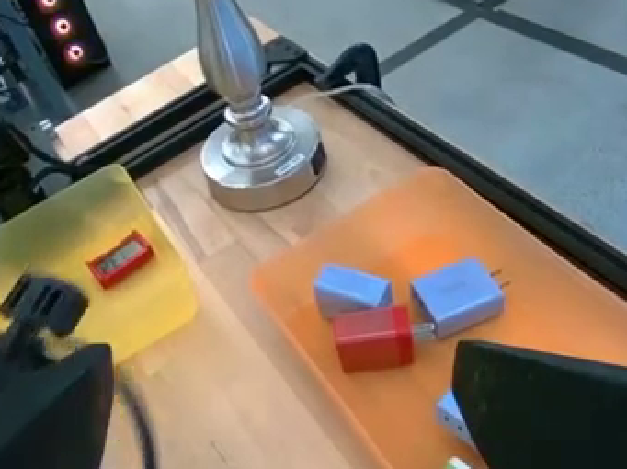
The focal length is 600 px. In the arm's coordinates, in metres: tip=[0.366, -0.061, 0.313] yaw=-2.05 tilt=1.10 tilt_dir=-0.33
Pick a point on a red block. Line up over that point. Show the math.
Red block: pixel (374, 337)
Where the gripper would land: below the picture
Gap right in the picture ≈ 0.011 m
Gap up in the picture ≈ 0.189 m
Picture right, in the arm's axes = (cos(yaw), sin(yaw)) = (cos(-2.05), sin(-2.05)) = (-0.461, -0.887)
Picture up, in the arm's axes = (-sin(yaw), cos(yaw)) = (0.887, -0.461)
Move = gap right × picture right + gap up × picture up = 0.011 × (-0.461, -0.887) + 0.189 × (0.887, -0.461) = (0.163, -0.097) m
New position = tip + move = (0.366, -0.061) + (0.163, -0.097) = (0.529, -0.158) m
Length of the move = √(0.163² + (-0.097)²) = 0.190 m
Lined up before moving (within 0.02 m)? 0.190 ≥ 0.02, so no
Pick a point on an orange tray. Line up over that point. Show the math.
Orange tray: pixel (550, 313)
Where the gripper would land: below the picture
Gap right in the picture ≈ 0.141 m
Gap up in the picture ≈ 0.208 m
Picture right, in the arm's axes = (cos(yaw), sin(yaw)) = (cos(-2.05), sin(-2.05)) = (-0.461, -0.887)
Picture up, in the arm's axes = (-sin(yaw), cos(yaw)) = (0.887, -0.461)
Move = gap right × picture right + gap up × picture up = 0.141 × (-0.461, -0.887) + 0.208 × (0.887, -0.461) = (0.119, -0.221) m
New position = tip + move = (0.366, -0.061) + (0.119, -0.221) = (0.485, -0.282) m
Length of the move = √(0.119² + (-0.221)²) = 0.251 m
Lined up before moving (within 0.02 m)? 0.251 ≥ 0.02, so no
